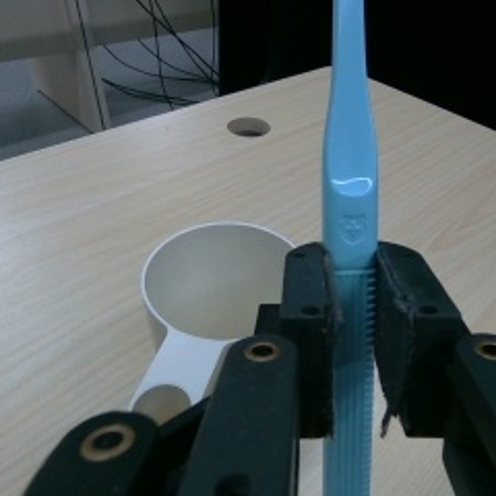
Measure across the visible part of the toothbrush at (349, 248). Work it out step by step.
Physical span ~ 1.0 cm
Opposite edges: (327, 248), (375, 248)
Apparent span = 375 - 327 = 48 px
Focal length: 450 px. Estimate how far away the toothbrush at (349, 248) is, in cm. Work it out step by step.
Distance from the camera = focal length * physical span / apparent span = 450 * 1.0 / 48 = 9.4 cm
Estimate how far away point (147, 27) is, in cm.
159.0
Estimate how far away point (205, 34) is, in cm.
181.1
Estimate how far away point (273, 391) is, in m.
0.061
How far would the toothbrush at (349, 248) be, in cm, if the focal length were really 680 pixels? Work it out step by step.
Distance from the camera = focal length * physical span / apparent span = 680 * 1.0 / 48 = 14.2 cm
